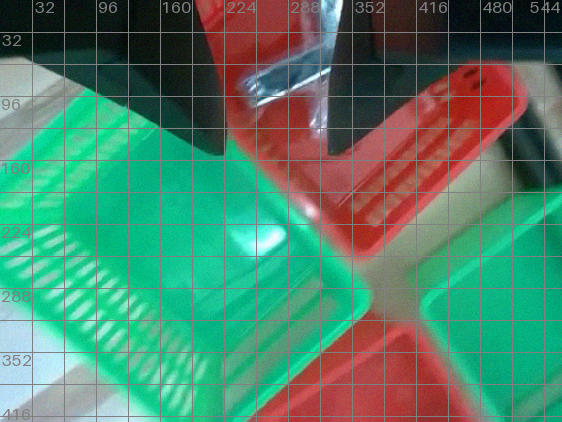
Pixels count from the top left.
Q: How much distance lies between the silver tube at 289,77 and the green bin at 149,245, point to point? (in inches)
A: 4.9 inches
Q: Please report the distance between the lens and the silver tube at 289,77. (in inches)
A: 8.1 inches
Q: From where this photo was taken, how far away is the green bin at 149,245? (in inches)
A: 8.8 inches
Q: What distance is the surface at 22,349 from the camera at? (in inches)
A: 9.0 inches
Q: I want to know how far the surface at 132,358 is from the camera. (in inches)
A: 7.4 inches
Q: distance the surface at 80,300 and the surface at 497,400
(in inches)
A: 10.6 inches
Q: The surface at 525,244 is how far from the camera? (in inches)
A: 9.3 inches
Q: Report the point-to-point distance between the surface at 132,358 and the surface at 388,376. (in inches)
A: 6.2 inches
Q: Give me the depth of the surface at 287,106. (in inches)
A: 8.5 inches
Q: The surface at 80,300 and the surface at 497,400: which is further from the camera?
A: The surface at 497,400
